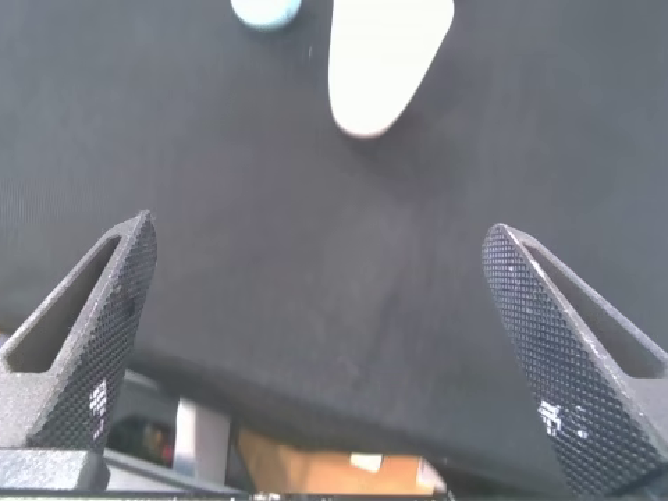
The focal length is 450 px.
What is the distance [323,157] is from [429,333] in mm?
161

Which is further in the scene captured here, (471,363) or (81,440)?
(471,363)

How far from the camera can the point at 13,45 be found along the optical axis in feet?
1.260

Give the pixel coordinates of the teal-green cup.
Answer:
(265, 11)

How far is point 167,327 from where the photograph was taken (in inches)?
11.61

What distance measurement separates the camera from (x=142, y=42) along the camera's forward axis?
403 mm

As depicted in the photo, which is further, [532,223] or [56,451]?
[532,223]

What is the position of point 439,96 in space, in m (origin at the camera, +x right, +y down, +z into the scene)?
(0.092, -0.137, 0.415)

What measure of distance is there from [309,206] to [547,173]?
201 mm

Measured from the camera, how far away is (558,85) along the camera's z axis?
0.439 meters

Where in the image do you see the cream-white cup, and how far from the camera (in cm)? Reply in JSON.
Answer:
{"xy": [386, 63], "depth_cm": 29.7}

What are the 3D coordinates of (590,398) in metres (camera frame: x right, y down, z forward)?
(0.048, 0.028, 0.090)

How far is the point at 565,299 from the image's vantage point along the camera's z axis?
104 mm

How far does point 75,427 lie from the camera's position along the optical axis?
0.077 meters

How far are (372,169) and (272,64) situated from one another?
14.1 cm

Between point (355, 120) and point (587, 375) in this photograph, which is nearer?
point (587, 375)

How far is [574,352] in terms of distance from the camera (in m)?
0.096

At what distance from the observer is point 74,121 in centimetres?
35.8

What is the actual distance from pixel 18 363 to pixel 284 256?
253 mm
